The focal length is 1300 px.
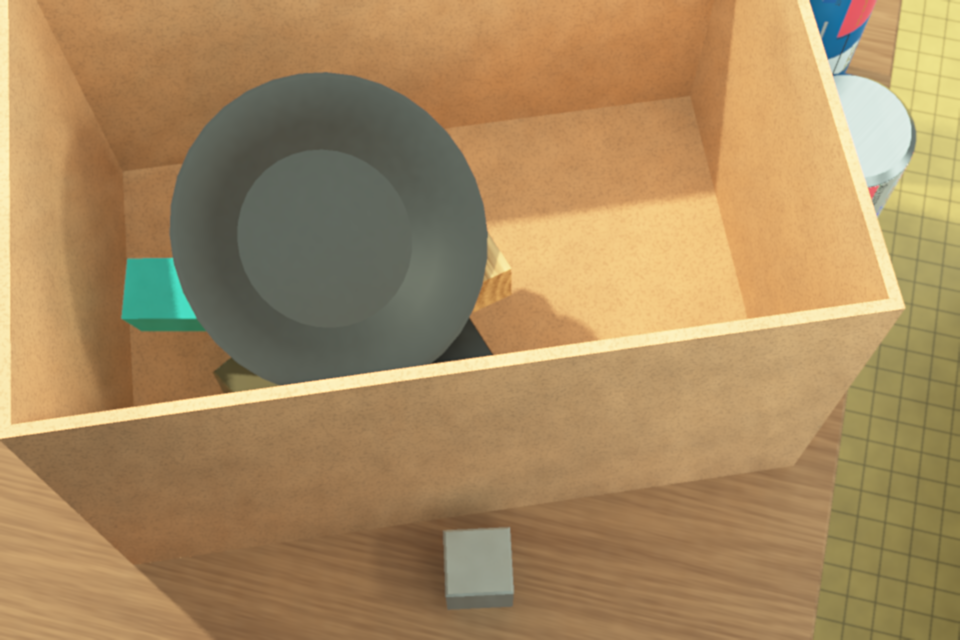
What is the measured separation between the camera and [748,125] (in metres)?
0.725

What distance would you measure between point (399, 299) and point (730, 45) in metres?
0.246

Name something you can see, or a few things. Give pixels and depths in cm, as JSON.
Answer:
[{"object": "cube", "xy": [478, 568], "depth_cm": 69.1}]

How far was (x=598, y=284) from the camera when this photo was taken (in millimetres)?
795

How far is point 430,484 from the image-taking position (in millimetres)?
676

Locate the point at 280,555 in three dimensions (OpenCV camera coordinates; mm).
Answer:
(-112, 132, 731)

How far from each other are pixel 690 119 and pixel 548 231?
0.124 m

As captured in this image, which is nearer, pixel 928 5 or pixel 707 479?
pixel 707 479

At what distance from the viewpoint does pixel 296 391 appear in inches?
21.10

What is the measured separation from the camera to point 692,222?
0.812m

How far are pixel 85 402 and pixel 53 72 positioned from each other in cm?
17.7

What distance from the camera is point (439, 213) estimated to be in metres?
0.668

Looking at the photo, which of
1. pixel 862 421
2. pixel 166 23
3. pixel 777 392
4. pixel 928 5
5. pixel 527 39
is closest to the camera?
pixel 777 392

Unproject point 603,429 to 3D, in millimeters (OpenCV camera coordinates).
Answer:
(60, 54, 637)

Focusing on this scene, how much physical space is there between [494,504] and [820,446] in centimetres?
19.4

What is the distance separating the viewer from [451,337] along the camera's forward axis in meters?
0.653

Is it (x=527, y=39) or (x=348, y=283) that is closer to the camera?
(x=348, y=283)

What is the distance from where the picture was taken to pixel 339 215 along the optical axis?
2.152 feet
